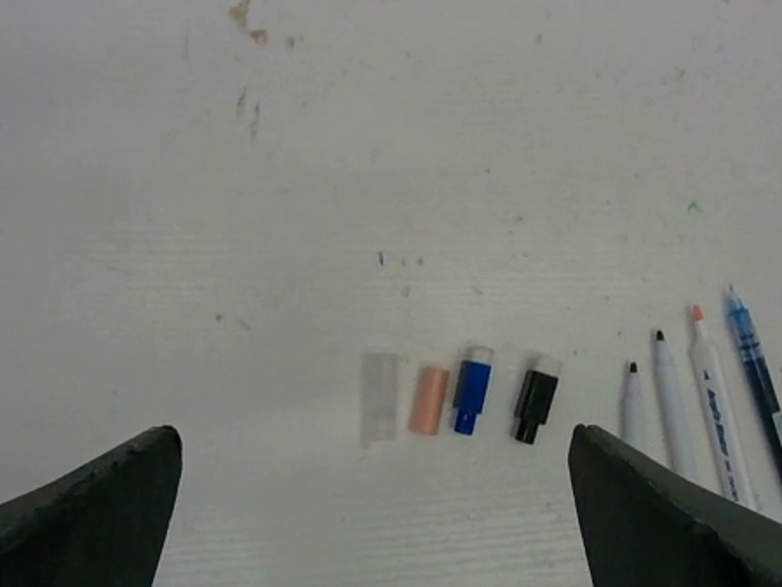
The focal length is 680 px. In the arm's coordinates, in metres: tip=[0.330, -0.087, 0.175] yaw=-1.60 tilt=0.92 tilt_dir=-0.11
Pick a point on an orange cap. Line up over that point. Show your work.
Orange cap: at (432, 385)
Where the gripper would land: (361, 407)
Error right in the picture ≈ 0.032 m
Error up in the picture ≈ 0.010 m
Picture right, in the arm's axes = (cos(yaw), sin(yaw)) = (cos(-1.60), sin(-1.60)) = (-0.029, -1.000)
Picture up, in the arm's axes = (-sin(yaw), cos(yaw)) = (1.000, -0.029)
Move = error right × picture right + error up × picture up = 0.032 × (-0.029, -1.000) + 0.010 × (1.000, -0.029) = (0.009, -0.032) m
Goal = tip + move = (0.330, -0.087) + (0.009, -0.032) = (0.339, -0.119) m
Length of the move = √(0.009² + (-0.032)²) = 0.033 m
Lined up before moving (within 0.02 m)? 0.033 ≥ 0.02, so no
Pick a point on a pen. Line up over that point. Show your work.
Pen: at (749, 345)
Where the gripper would land: (361, 407)
Error right in the picture ≈ 0.188 m
Error up in the picture ≈ 0.030 m
Picture right, in the arm's axes = (cos(yaw), sin(yaw)) = (cos(-1.60), sin(-1.60)) = (-0.029, -1.000)
Picture up, in the arm's axes = (-sin(yaw), cos(yaw)) = (1.000, -0.029)
Move = error right × picture right + error up × picture up = 0.188 × (-0.029, -1.000) + 0.030 × (1.000, -0.029) = (0.025, -0.189) m
Goal = tip + move = (0.330, -0.087) + (0.025, -0.189) = (0.355, -0.276) m
Length of the move = √(0.025² + (-0.189)²) = 0.191 m
Lined up before moving (within 0.02 m)? 0.191 ≥ 0.02, so no
